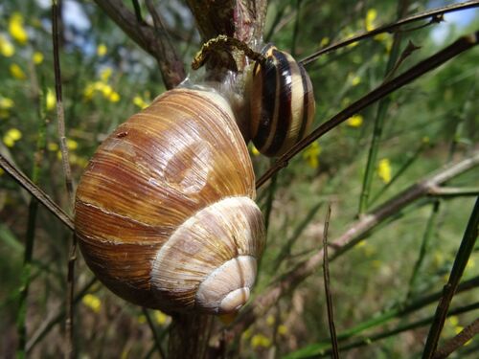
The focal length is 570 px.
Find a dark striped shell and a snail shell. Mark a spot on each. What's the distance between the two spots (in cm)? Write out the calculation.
Dark striped shell: pixel (280, 102), depth ≈ 10.7 cm
Snail shell: pixel (172, 208), depth ≈ 9.7 cm
Difference in the image plane ≈ 2.7 cm
Depth difference = 10.7 - 9.7 = 1.0 cm
Distance = √(difference in the image plane² + depth difference²) = √(2.7² + 1.0²) = 2.9 cm
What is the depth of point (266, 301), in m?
0.13
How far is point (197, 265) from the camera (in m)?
0.10
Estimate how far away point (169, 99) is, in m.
0.10
